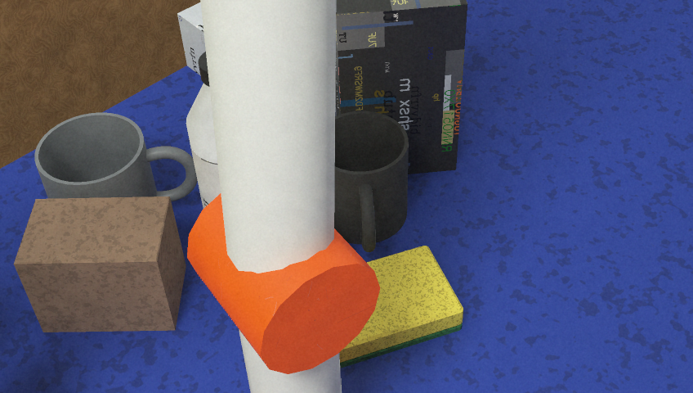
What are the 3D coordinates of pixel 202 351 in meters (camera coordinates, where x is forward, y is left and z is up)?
(0.676, 0.105, -0.112)

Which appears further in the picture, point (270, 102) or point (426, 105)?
point (426, 105)

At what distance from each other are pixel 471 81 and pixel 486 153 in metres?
0.102

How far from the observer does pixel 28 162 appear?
82.7 centimetres

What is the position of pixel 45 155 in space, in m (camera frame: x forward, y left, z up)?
(0.727, 0.235, 0.032)

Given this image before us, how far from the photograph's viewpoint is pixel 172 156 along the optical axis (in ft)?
2.386

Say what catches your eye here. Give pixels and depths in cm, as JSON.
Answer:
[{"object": "box", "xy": [102, 264], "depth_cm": 63.7}]

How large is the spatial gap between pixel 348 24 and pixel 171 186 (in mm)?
223

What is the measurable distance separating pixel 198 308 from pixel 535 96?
37.7 cm

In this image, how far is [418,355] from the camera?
66.7 centimetres

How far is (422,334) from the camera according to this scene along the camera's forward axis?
66.7 centimetres

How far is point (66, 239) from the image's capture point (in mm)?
651

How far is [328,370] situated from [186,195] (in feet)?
0.994

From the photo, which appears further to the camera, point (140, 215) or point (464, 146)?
point (464, 146)

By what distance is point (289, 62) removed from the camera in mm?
350

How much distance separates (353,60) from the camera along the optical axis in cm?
70.8

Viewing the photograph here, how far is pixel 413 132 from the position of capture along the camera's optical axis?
766 millimetres

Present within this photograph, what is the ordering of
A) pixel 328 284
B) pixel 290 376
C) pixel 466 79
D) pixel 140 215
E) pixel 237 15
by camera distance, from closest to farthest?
pixel 237 15
pixel 328 284
pixel 290 376
pixel 140 215
pixel 466 79
